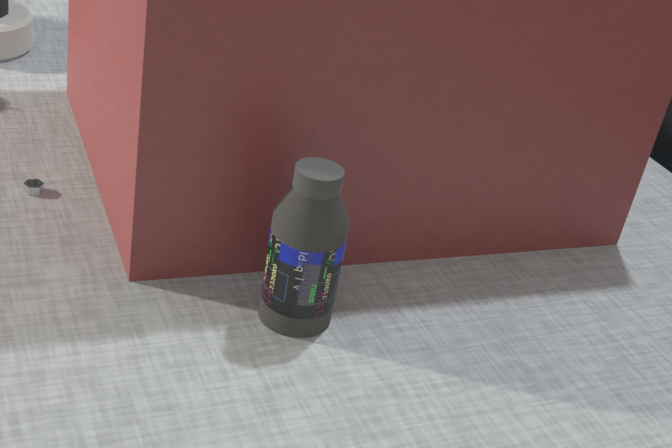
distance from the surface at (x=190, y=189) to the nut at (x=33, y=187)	157 mm
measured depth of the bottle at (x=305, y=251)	564 mm
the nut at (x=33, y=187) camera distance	689 mm
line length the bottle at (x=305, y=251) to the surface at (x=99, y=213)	198 mm
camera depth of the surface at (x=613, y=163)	724 mm
